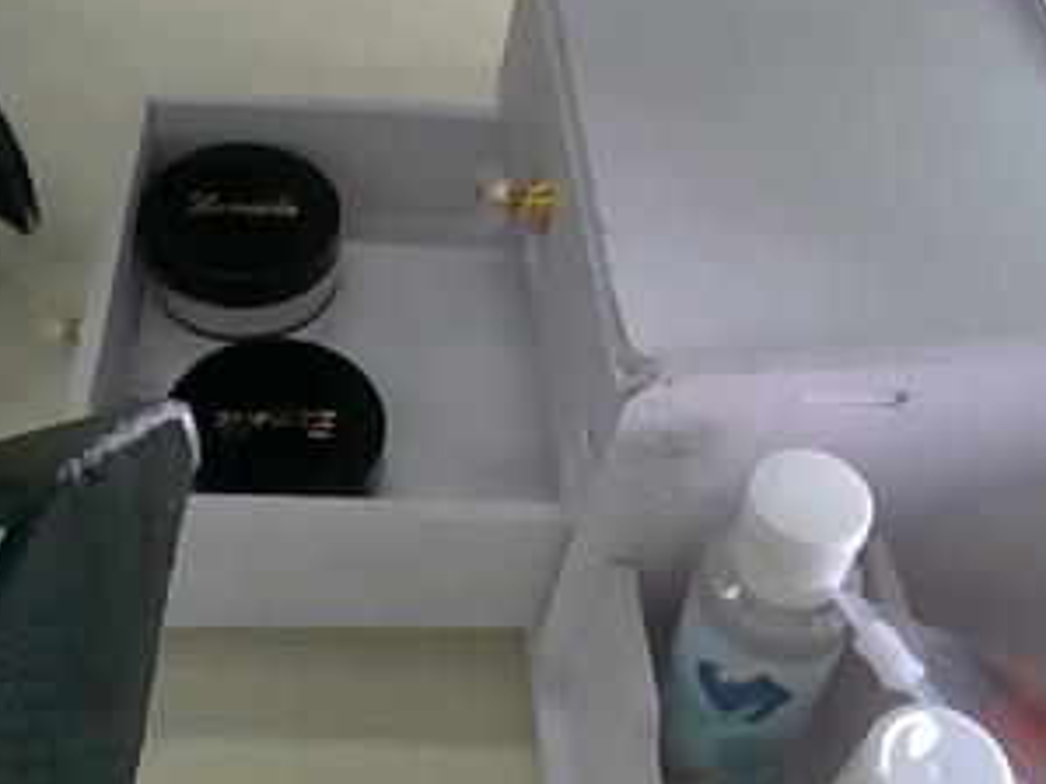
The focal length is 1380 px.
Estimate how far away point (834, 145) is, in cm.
30.6
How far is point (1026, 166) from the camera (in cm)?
31.1
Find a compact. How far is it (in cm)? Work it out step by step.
Position in the image: (239, 222)
Edges: (141, 241), (337, 241)
Span in the image = 337 - 141 = 196 px
Actual span: about 5.0 cm
Distance = focal length * actual span / span in the image = 1380 * 5.0 / 196 = 35.2 cm
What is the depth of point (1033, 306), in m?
0.276
